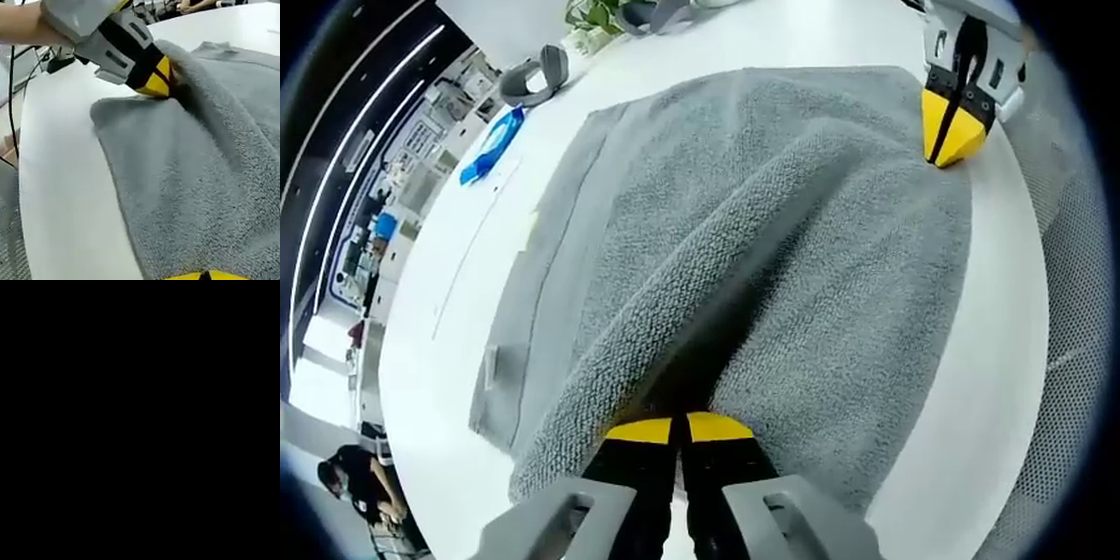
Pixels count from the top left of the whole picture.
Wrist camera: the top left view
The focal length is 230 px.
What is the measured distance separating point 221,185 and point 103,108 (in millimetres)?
194

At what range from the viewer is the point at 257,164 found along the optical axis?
0.475 ft

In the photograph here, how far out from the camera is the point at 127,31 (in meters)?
0.222

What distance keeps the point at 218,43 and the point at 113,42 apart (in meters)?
0.259

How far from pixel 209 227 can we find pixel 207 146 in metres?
0.077

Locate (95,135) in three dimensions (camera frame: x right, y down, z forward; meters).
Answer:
(-0.051, -0.006, 0.257)

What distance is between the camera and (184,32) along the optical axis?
543 millimetres

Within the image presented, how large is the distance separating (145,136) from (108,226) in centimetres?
9.5

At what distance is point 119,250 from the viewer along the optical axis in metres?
0.139

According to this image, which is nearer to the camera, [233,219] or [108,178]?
[233,219]

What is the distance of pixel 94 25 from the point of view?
16.6 centimetres

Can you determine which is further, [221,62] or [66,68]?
[66,68]

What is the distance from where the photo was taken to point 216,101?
7.89 inches

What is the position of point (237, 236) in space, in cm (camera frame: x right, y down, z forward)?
(5.6, 5.7, 11.5)

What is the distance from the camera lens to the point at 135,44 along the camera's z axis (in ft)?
0.762

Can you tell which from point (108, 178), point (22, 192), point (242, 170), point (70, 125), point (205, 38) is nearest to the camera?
point (242, 170)

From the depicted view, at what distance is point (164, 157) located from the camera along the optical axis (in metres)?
0.188
